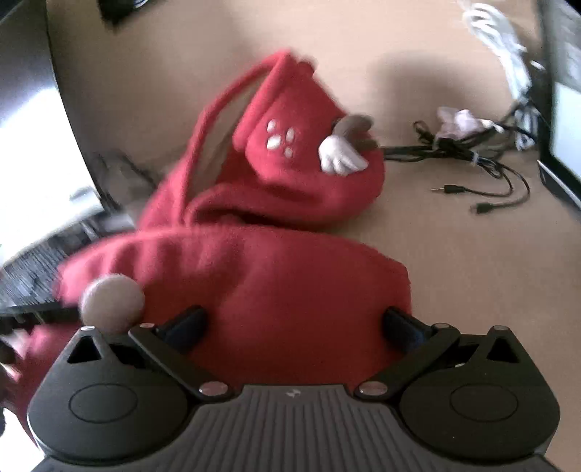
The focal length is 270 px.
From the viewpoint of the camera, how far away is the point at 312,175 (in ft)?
0.638

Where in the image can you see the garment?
[254,275]

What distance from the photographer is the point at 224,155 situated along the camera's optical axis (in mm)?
203

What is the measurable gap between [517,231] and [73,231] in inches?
22.17

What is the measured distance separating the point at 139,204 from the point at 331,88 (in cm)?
31.7

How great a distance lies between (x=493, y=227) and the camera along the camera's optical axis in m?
0.183

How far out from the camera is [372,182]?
0.208m

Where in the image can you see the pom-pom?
(112,303)

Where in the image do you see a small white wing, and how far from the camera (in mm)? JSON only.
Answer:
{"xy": [341, 155], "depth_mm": 187}

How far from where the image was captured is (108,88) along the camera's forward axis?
0.270 meters

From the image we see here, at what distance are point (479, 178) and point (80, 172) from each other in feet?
1.431

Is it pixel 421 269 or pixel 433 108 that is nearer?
pixel 421 269

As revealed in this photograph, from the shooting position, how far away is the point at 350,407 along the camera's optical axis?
5.1 centimetres

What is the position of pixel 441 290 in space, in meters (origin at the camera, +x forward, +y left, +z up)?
(0.162, -0.099, -0.029)

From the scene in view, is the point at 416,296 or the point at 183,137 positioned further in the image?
the point at 183,137

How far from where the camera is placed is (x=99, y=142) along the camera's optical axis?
33.3 centimetres

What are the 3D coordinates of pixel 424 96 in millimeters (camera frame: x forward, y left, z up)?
(244, -145, 169)

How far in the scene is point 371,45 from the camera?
219 millimetres

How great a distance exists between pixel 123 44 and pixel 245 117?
258mm

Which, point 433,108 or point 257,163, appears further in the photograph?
point 433,108
